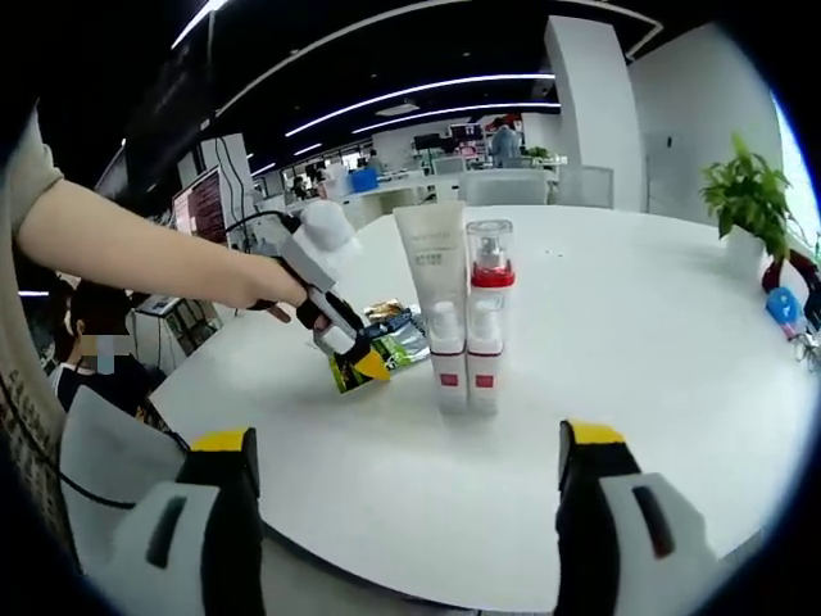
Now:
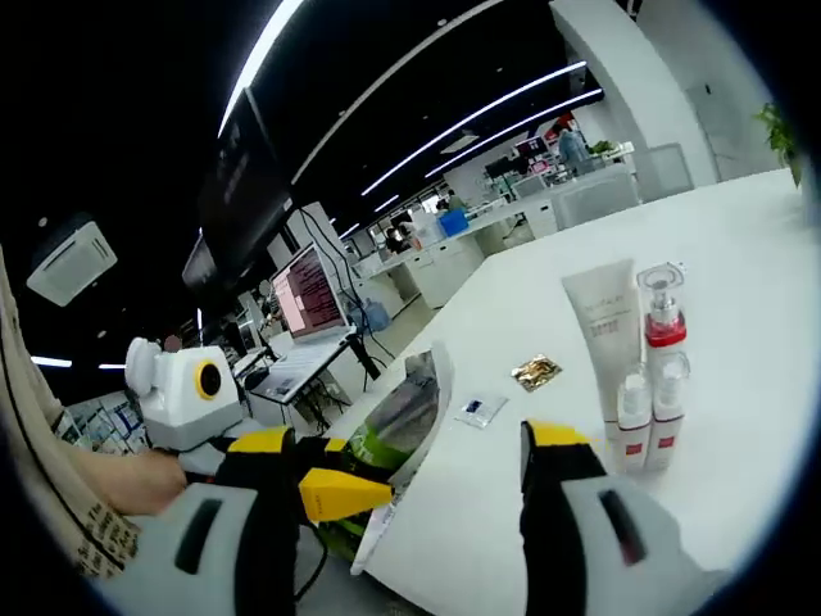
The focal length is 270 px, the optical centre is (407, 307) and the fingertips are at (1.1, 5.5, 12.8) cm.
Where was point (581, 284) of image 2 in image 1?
[411, 215]
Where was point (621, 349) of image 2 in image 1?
[442, 281]
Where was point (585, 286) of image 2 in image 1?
[414, 218]
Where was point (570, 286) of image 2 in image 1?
[400, 215]
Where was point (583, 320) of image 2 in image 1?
[408, 247]
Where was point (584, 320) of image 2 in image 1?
[409, 248]
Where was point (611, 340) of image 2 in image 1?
[433, 271]
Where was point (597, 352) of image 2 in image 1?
[419, 279]
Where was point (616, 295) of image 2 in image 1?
[443, 232]
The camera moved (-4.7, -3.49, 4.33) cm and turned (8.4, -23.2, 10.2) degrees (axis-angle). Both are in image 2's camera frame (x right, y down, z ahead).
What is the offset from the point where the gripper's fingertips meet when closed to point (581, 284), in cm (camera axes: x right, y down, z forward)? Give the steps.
Same point in image 1: (411, 215)
Lens distortion: too large to triangulate
Estimated depth ≈ 16.4 cm
Right of the camera ≈ 12.5 cm
Down from the camera ≈ -1.7 cm
From the fingertips = (right, down, depth) − fingertips = (12.5, -1.7, 16.4) − (1.1, 5.5, 12.8) = (11.4, -7.2, 3.6) cm
Between the fingers? no
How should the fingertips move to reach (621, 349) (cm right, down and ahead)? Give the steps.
Same point in image 1: (442, 281)
Lens distortion: too large to triangulate
Estimated depth ≈ 15.8 cm
Right of the camera ≈ 16.6 cm
Down from the camera ≈ 3.3 cm
From the fingertips = (right, down, depth) − fingertips = (16.6, 3.3, 15.8) − (1.1, 5.5, 12.8) = (15.5, -2.2, 3.0) cm
Between the fingers? no
